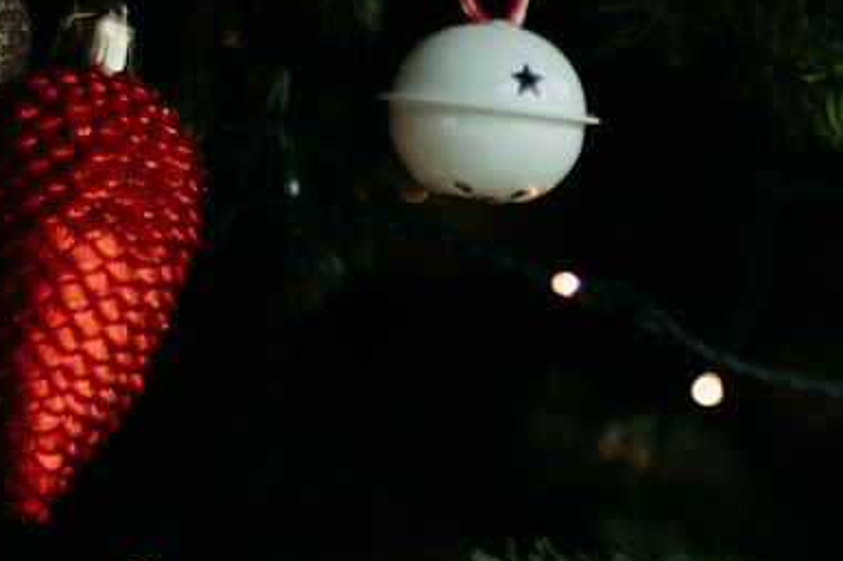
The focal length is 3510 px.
**Could you estimate how far the red pinecone ornament at pixel column 64, row 263 is from the camera?**
618 millimetres

